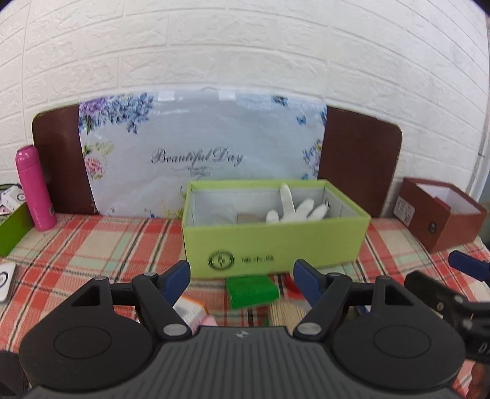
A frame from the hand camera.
Prompt: Okay, the surface at (255, 170) versus the green box at (276, 242): which one's closer to the camera?
Response: The green box at (276, 242).

Prompt: Work out how far the floral bag at (202, 153) is from the surface at (255, 170).
Response: 10.7 centimeters.

Prompt: How far does the camera sit from the surface at (435, 219)?
Response: 36.8 centimeters.

Prompt: I'd like the distance from the camera to the floral bag at (202, 153).
Response: 40.6 centimeters.

Prompt: Straight-line distance, the green box at (276, 242) to the surface at (285, 253)?
Response: 2.9 centimeters.

Prompt: Determine whether the surface at (144, 176) is positioned farther from the camera than the surface at (381, 293).
Response: Yes.

